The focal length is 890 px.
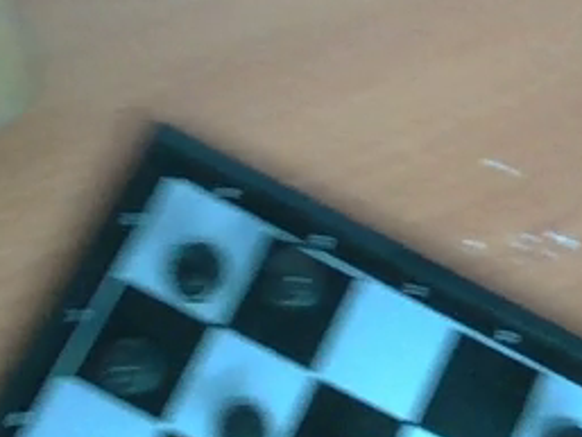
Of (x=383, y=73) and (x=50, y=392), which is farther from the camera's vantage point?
(x=383, y=73)

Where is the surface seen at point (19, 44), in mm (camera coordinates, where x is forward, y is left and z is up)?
(277, 82, 53)

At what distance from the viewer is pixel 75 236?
0.279 m

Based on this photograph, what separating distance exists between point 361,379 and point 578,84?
0.419 feet

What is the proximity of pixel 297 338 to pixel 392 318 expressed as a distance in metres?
0.029

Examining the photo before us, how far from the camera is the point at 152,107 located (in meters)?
0.288

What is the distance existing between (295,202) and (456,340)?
0.209 ft

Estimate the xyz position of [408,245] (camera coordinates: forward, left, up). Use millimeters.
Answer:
(285, -38, -9)

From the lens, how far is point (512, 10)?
0.301 meters

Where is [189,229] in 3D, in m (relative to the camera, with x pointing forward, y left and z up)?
(0.265, 0.029, -0.003)

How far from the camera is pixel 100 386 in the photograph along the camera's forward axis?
25.6 cm

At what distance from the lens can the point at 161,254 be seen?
0.263 metres

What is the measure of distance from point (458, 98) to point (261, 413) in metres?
0.122

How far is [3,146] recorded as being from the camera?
0.929 ft

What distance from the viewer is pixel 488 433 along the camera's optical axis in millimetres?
259

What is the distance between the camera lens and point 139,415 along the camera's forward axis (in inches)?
10.04

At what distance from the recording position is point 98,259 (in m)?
0.263

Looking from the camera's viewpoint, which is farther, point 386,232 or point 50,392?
point 386,232

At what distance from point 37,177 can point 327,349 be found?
0.343 ft

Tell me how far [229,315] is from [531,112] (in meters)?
0.123
